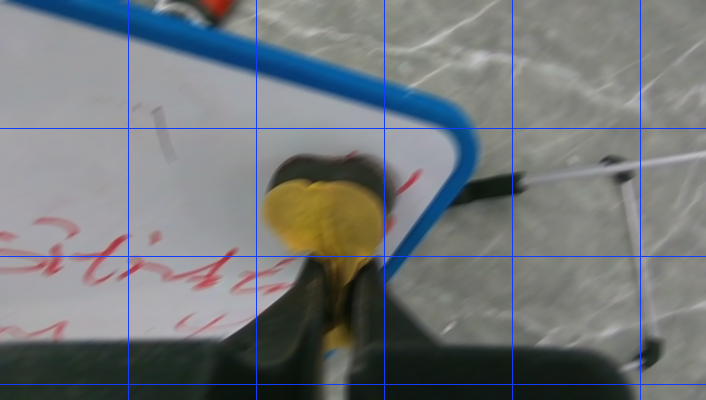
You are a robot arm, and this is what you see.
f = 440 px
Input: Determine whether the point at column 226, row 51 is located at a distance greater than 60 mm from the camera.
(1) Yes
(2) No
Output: (1)
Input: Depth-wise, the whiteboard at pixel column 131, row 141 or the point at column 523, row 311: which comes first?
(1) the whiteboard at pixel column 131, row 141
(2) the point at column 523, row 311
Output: (1)
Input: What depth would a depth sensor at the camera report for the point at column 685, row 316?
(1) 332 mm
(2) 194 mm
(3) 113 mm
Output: (1)
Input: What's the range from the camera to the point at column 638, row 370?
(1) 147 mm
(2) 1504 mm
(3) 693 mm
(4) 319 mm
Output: (4)
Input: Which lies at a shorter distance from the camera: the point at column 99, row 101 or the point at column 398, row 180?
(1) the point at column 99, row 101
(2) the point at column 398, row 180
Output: (1)
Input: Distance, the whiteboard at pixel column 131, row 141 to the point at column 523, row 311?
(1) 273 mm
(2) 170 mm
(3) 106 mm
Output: (1)
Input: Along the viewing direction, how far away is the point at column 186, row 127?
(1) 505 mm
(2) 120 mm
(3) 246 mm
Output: (2)
